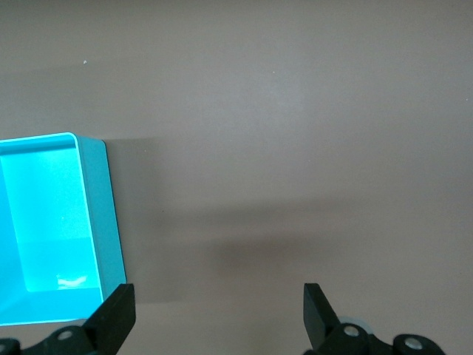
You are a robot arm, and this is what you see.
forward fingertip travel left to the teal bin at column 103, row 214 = 34.6 centimeters
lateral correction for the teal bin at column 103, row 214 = left
